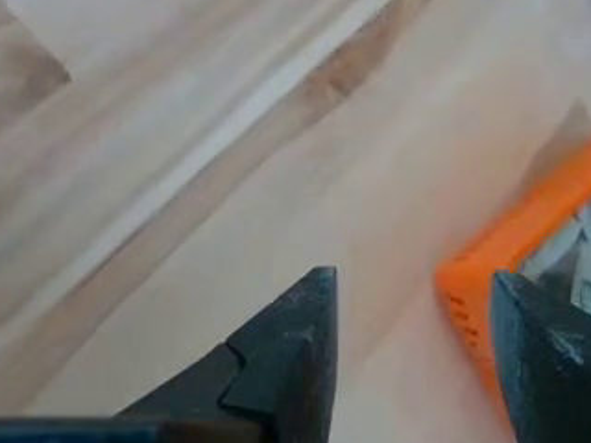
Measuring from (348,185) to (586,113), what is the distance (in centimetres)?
13.8

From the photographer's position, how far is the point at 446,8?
23.9cm

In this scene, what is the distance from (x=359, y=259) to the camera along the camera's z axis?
21.8 cm

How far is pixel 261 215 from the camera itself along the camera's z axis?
203 mm

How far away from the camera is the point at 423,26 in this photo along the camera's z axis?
234mm

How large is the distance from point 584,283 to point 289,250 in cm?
12.4

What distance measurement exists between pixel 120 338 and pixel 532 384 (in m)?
0.131

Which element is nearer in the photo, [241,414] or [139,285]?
[241,414]

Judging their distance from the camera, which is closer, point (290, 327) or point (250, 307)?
point (290, 327)

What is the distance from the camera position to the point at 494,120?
24.7 cm

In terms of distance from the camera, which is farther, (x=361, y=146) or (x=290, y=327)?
(x=361, y=146)

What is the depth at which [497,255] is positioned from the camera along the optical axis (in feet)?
0.677

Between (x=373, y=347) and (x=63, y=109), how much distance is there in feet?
0.425

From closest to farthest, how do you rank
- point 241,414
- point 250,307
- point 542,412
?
point 241,414
point 542,412
point 250,307

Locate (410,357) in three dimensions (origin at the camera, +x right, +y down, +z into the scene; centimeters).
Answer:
(4.4, 5.1, 22.6)

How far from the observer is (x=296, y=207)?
208 millimetres

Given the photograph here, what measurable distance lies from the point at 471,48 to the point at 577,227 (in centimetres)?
8.7

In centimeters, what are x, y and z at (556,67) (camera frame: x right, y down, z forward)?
(12.3, -7.2, 26.6)

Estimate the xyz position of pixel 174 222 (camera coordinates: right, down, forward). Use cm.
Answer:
(-3.7, 0.0, 19.1)

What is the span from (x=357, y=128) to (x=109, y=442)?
0.629 ft

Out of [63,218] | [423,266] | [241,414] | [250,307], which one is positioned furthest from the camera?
[423,266]

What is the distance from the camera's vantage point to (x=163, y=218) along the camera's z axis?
190mm

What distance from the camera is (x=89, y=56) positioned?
18.3cm
